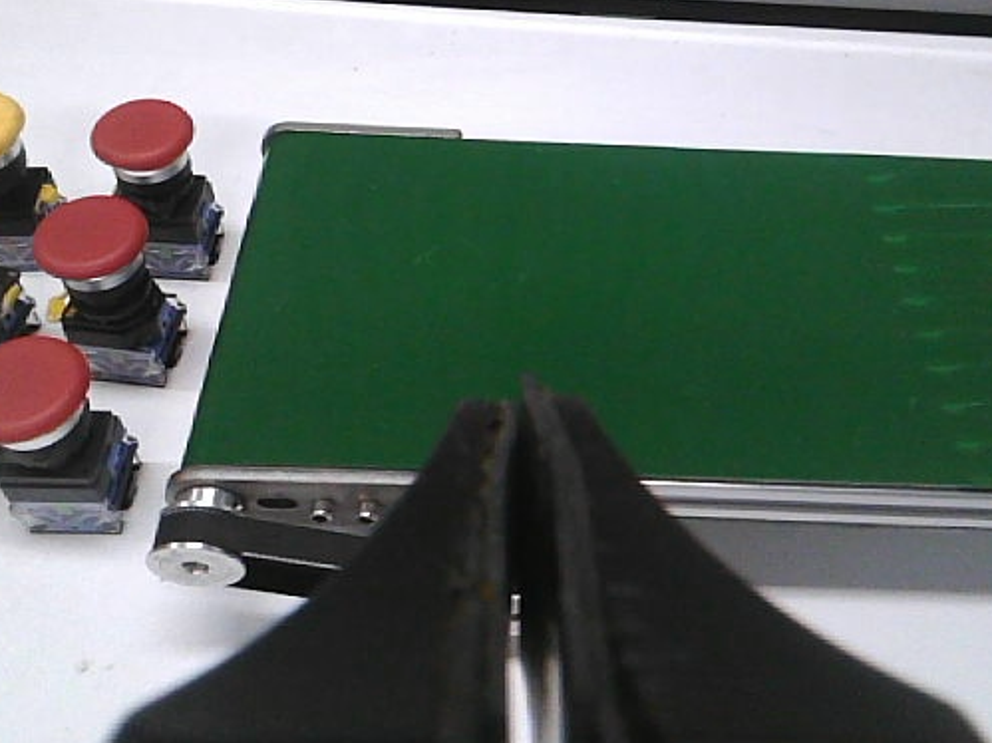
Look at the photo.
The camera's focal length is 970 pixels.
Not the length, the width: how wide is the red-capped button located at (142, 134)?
About 0.04 meters across.
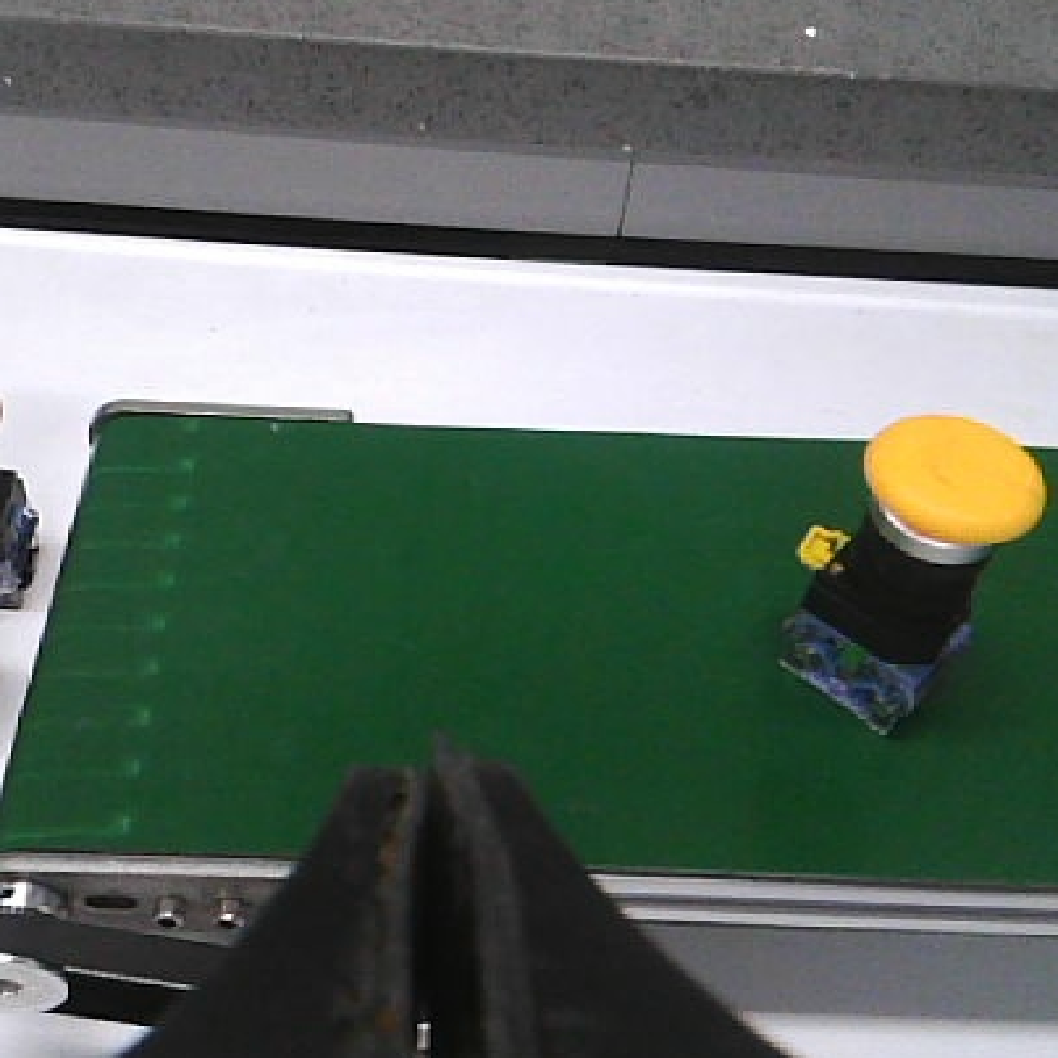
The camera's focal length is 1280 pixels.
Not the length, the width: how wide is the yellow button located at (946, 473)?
About 0.04 meters across.
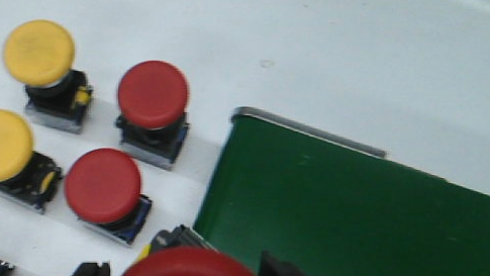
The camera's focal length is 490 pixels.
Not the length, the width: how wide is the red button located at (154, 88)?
About 0.04 meters across.
